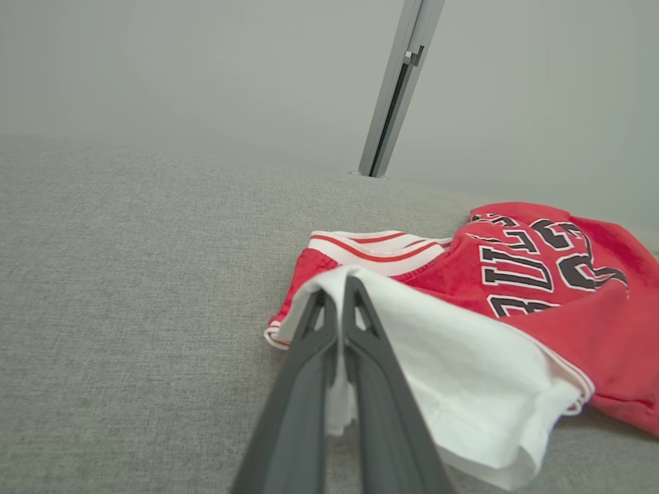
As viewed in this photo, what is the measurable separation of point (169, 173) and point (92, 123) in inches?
17.87

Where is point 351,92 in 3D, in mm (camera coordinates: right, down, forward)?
(42, -294, 650)

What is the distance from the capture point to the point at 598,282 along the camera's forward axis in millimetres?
236

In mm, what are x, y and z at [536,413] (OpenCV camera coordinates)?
(76, 61, 116)

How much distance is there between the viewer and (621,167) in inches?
31.52

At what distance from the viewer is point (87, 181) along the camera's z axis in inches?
10.96

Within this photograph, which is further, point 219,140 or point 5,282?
point 219,140

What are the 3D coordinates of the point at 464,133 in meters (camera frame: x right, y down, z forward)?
(0.288, -0.243, 0.716)

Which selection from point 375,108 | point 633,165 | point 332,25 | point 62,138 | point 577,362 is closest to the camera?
point 577,362

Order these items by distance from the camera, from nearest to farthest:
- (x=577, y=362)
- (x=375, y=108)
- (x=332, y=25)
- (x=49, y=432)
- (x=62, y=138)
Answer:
(x=49, y=432) → (x=577, y=362) → (x=62, y=138) → (x=332, y=25) → (x=375, y=108)

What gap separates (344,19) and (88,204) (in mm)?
526

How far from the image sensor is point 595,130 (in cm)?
73.5

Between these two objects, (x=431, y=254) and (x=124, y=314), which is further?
(x=431, y=254)

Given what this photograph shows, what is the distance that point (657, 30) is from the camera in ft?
2.021

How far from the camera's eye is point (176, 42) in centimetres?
57.3

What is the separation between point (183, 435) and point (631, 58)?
96.8 centimetres

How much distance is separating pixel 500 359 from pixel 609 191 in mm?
1002

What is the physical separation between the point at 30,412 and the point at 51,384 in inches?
0.50

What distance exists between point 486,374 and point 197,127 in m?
0.678

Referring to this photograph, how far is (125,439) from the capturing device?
0.133 meters

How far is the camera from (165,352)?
16.5cm

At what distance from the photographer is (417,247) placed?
24.3 cm
